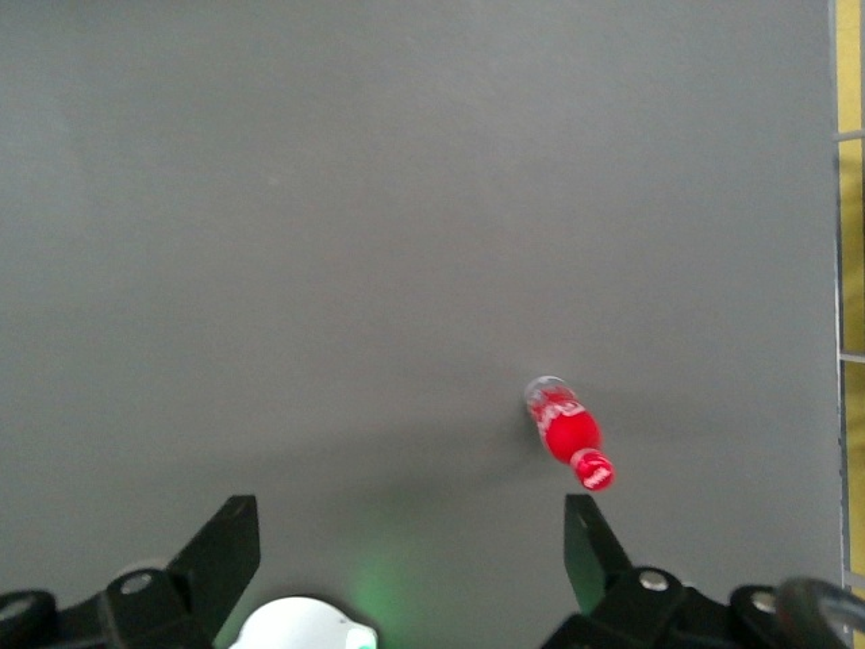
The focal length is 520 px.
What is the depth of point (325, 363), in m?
0.57
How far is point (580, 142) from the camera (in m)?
0.54
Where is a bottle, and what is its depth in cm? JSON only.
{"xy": [569, 429], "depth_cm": 45.8}
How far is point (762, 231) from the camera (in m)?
0.56
